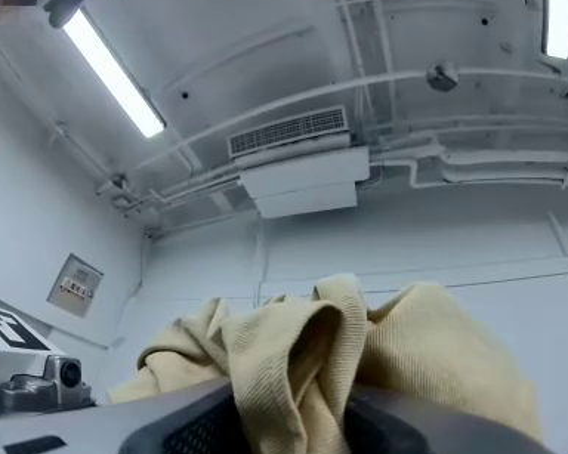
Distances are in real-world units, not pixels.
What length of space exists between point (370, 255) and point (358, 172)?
637 millimetres

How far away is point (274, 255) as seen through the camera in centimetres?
201.3

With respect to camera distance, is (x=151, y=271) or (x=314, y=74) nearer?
(x=314, y=74)

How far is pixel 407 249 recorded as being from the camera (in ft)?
5.271

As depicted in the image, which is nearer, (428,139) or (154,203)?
(428,139)

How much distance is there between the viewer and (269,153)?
5.335 ft

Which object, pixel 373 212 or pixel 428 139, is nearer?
pixel 428 139

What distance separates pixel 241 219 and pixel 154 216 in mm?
1155

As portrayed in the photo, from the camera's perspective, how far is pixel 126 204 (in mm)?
2340

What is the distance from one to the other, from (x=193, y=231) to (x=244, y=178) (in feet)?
4.267

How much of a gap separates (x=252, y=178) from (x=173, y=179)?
115.4 centimetres

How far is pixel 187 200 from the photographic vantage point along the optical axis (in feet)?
7.660

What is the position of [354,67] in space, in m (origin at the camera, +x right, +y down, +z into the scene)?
(0.499, -1.172, 1.463)

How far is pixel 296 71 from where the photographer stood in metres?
1.639

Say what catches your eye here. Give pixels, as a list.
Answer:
- cloth (305, 401)

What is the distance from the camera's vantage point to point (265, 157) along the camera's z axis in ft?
5.459

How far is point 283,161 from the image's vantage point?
165.4 centimetres

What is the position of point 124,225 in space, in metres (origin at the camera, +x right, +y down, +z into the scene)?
(-1.981, -0.079, 2.467)
